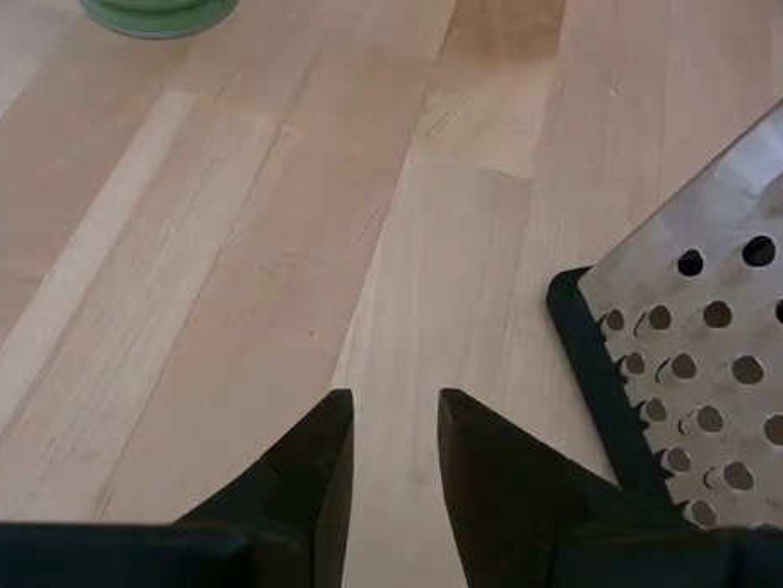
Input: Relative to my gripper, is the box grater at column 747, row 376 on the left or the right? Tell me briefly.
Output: Confirmed: right.
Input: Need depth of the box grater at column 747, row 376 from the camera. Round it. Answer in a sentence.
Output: The camera is 12 cm from the box grater at column 747, row 376.
